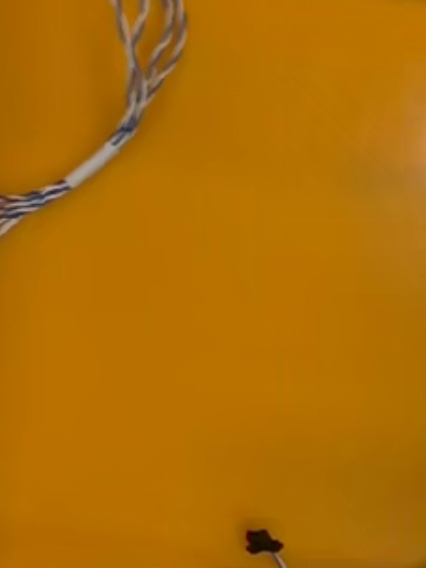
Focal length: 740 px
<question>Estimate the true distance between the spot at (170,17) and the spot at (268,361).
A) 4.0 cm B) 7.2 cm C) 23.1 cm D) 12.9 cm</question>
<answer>D</answer>
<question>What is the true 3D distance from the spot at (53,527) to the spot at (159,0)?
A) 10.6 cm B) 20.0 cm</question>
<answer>B</answer>
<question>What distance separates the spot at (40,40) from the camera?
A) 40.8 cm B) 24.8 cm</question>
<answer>B</answer>
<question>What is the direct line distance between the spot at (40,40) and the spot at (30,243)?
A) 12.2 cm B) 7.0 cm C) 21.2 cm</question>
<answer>B</answer>
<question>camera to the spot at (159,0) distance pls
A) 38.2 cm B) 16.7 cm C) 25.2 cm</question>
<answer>C</answer>
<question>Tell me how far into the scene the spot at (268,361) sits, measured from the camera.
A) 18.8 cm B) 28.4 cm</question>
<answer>B</answer>
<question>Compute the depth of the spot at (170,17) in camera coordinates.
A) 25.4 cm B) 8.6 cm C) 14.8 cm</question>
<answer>A</answer>
